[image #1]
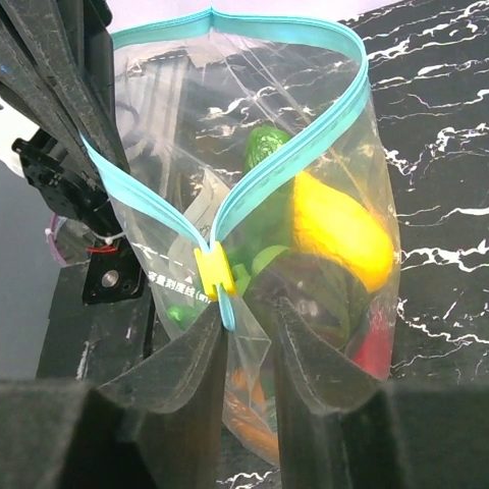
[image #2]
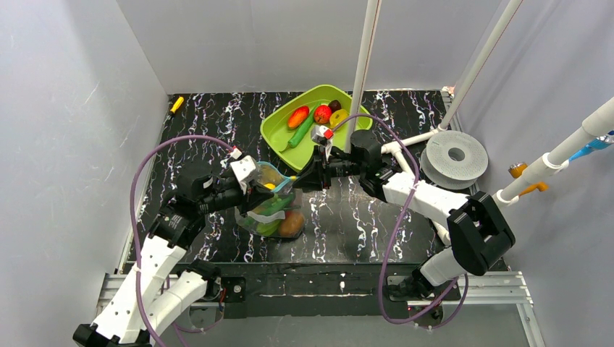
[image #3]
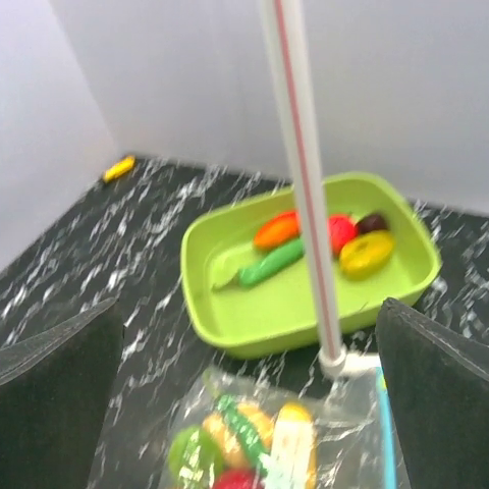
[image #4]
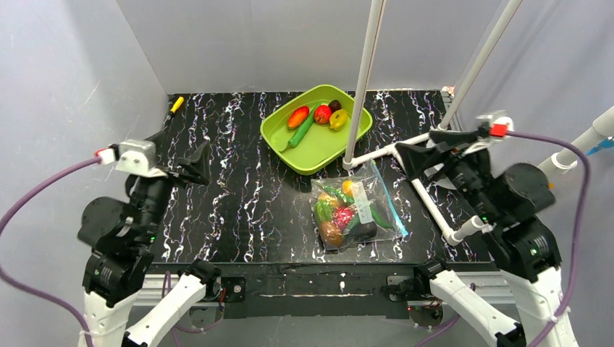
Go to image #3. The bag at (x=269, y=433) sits 366 millimeters from the gripper's fingertips.
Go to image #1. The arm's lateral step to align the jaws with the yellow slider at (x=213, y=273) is 10 millimeters left.
